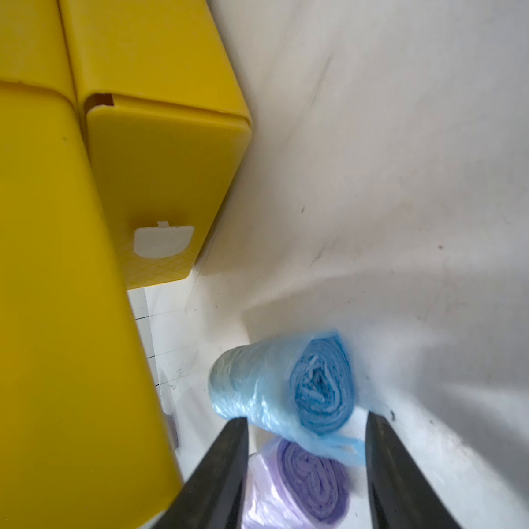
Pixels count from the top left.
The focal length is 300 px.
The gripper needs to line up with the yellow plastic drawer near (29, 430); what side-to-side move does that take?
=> 71 millimetres left
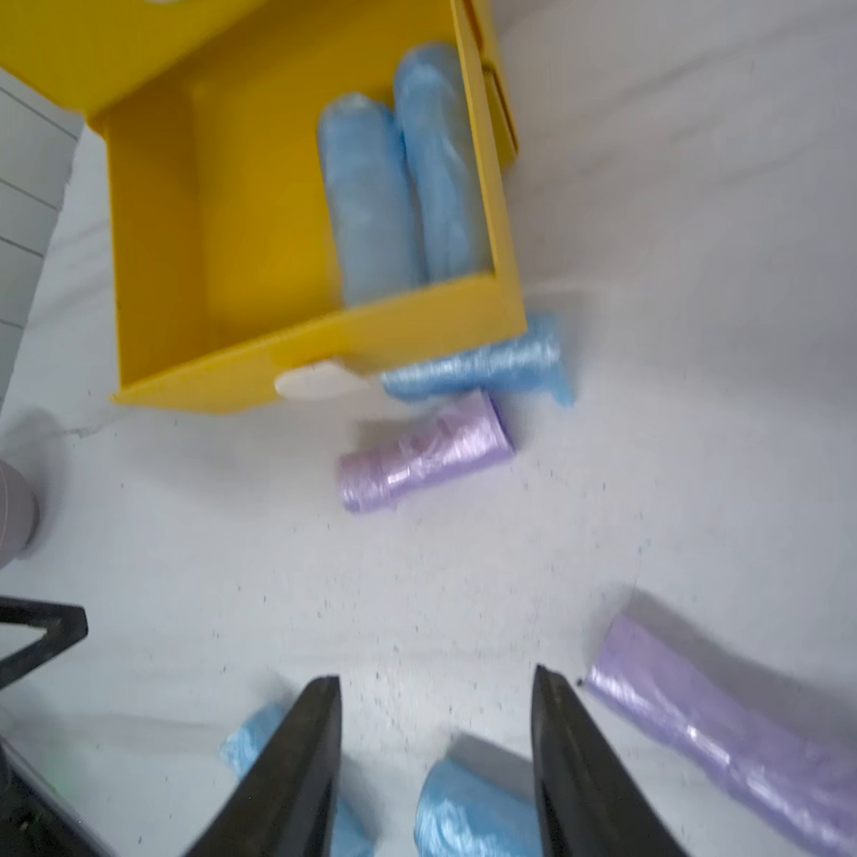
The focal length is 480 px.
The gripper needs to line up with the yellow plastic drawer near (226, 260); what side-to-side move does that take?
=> 125 millimetres left
